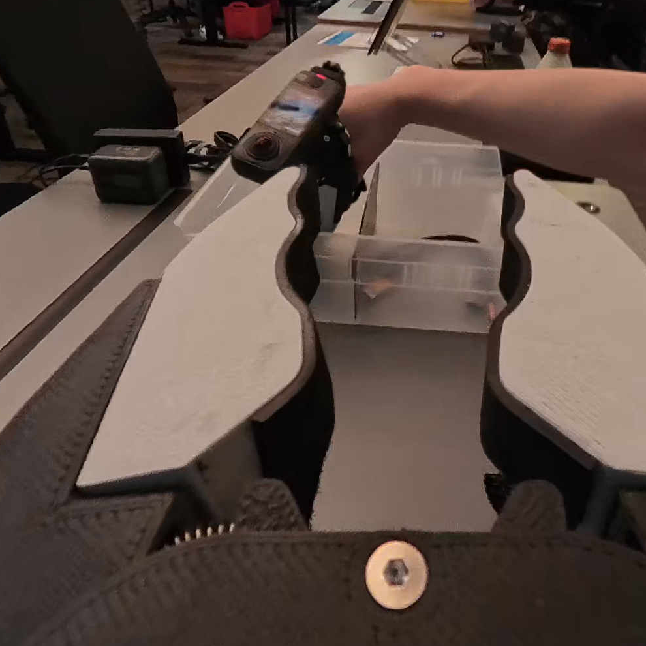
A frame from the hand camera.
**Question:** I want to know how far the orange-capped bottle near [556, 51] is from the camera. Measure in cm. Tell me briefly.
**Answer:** Close to 78.1 centimetres.

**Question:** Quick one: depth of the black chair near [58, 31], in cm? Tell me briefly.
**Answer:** Approximately 90.7 centimetres.

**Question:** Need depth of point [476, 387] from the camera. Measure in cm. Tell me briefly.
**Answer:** Estimated at 42.2 centimetres.

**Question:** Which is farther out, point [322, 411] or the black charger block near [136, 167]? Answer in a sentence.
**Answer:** The black charger block near [136, 167] is more distant.

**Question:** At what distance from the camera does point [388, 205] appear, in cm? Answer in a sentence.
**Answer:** Point [388, 205] sits about 59.5 centimetres away.

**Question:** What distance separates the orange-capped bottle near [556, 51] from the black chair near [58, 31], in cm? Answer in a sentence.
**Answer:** It's about 86.1 centimetres.

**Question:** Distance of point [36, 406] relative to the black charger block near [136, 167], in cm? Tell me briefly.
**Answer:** 61.6 centimetres

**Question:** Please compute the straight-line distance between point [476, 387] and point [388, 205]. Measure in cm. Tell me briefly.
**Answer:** Straight line: 25.9 centimetres.

